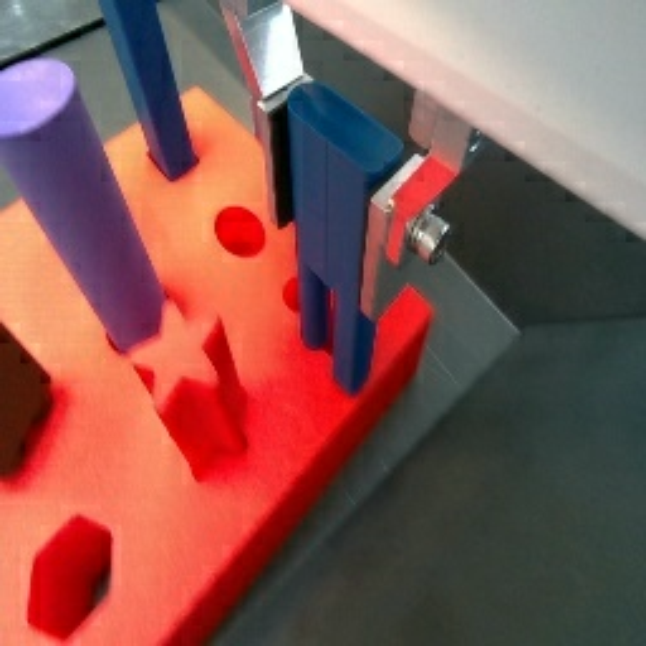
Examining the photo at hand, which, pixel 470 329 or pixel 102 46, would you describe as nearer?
pixel 470 329

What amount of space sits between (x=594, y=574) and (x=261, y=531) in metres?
0.122

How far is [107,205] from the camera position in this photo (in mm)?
153

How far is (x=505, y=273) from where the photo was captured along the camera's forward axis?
25.7 cm

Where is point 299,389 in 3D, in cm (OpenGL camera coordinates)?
(-0.8, -2.4, -19.2)

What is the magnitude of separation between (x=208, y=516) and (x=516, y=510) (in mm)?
125

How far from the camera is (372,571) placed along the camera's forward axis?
0.169 metres

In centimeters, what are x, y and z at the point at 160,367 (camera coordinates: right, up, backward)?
(-5.6, -1.2, -14.1)

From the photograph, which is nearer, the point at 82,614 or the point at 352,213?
the point at 352,213

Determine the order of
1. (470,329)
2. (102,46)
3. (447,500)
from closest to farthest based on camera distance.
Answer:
1. (447,500)
2. (470,329)
3. (102,46)

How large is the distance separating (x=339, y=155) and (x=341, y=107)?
1.6 centimetres

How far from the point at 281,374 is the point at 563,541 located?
125 mm

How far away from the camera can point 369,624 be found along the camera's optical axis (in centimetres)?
14.9

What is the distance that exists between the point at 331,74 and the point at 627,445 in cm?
29.2

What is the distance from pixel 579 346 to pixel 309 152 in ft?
0.559

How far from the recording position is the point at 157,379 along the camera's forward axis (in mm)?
139

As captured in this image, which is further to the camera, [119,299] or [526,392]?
[526,392]

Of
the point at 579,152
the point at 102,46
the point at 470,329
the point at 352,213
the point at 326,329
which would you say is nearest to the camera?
the point at 579,152

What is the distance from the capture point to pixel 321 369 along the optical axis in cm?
19.7

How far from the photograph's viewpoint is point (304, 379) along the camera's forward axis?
19.5 cm

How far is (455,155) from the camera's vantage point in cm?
9.7

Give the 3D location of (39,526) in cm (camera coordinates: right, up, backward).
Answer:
(-11.9, -6.5, -16.7)

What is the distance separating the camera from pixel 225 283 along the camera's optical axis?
22.1 centimetres
